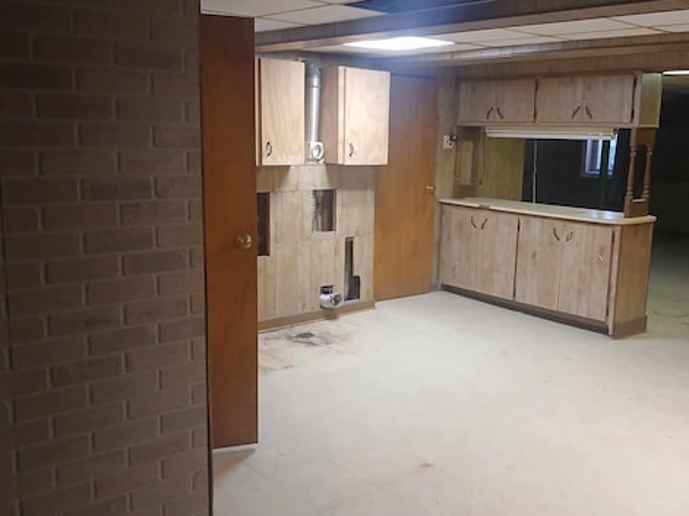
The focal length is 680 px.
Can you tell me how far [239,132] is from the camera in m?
3.13

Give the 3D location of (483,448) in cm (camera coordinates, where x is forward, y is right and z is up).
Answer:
(347, 72, -98)

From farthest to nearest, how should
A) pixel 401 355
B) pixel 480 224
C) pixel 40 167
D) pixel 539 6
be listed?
1. pixel 480 224
2. pixel 401 355
3. pixel 539 6
4. pixel 40 167

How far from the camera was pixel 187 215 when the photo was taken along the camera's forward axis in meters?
2.23

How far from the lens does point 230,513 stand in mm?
2871

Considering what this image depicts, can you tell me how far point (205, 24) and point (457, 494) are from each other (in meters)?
2.35

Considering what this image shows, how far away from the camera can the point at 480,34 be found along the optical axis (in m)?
4.11

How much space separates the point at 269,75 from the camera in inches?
191

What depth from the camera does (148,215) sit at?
7.04 feet

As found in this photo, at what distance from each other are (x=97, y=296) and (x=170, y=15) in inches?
35.0

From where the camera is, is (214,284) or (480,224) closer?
(214,284)

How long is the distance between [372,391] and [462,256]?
258cm

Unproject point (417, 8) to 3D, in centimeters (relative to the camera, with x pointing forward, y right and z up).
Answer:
(348, 38, 130)

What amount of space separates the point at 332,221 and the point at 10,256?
3.97 m

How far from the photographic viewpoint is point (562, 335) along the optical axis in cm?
542

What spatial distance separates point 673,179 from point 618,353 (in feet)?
24.3

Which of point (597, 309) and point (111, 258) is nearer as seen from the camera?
point (111, 258)

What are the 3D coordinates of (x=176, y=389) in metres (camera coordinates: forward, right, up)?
(2.29, -0.56, -0.44)

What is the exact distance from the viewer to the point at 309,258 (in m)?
5.62

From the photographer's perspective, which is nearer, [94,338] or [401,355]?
[94,338]

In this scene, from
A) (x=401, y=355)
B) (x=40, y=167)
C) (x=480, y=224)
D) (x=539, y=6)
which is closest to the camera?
(x=40, y=167)

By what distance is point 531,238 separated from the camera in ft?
19.1

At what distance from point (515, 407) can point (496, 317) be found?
195 cm
